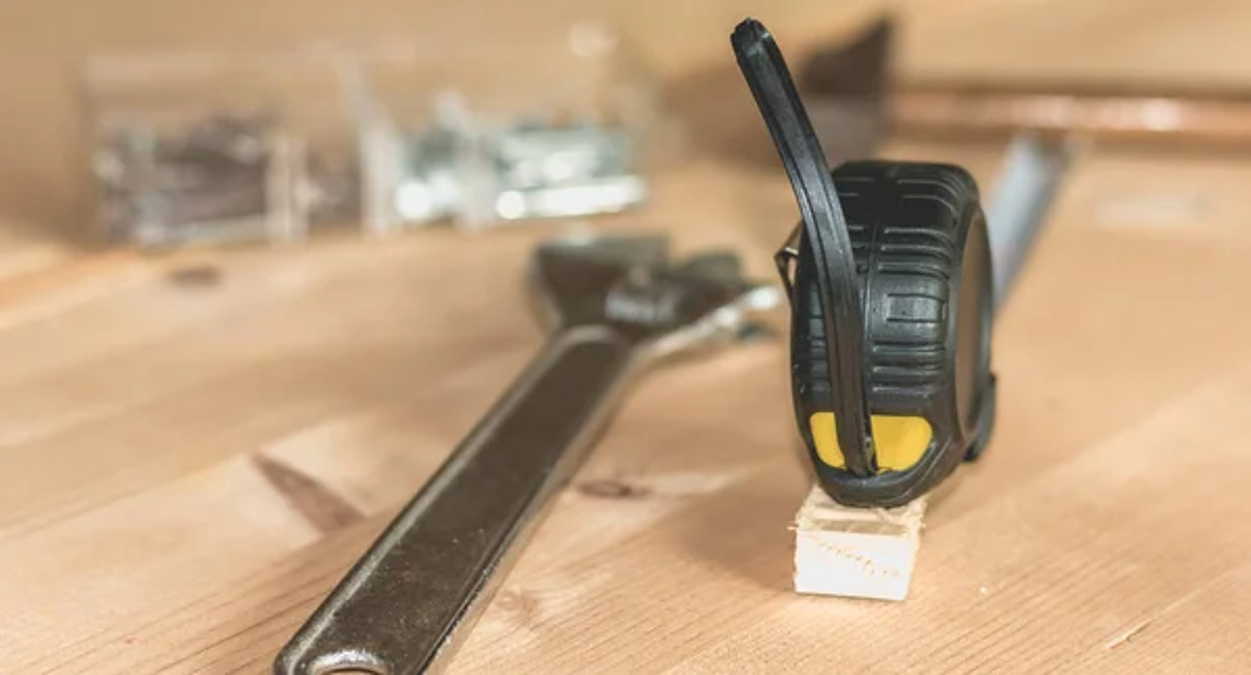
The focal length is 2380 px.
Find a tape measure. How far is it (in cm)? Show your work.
Position in the image: (878, 307)
Edges: (757, 23), (928, 490)
Apparent size = √((928 − 757)² + (490 − 23)²) = 497 px
Physical size ≈ 9.9 cm
Depth = focal length × physical size ÷ apparent size = 2380 × 9.9 ÷ 497 = 47.4 cm
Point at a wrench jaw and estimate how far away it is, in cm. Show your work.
Position in the image: (651, 292)
Edges: (532, 276), (778, 307)
Apparent size = √((778 − 532)² + (307 − 276)²) = 248 px
Physical size ≈ 6.2 cm
Depth = focal length × physical size ÷ apparent size = 2380 × 6.2 ÷ 248 = 59.5 cm
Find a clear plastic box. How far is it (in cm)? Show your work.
Position in the image: (503, 130)
Edges: (361, 142), (657, 113)
Apparent size = √((657 − 361)² + (142 − 113)²) = 297 px
Physical size ≈ 8.9 cm
Depth = focal length × physical size ÷ apparent size = 2380 × 8.9 ÷ 297 = 71.3 cm
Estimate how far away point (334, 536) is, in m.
0.514
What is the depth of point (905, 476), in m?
0.478
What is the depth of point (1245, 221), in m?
0.692
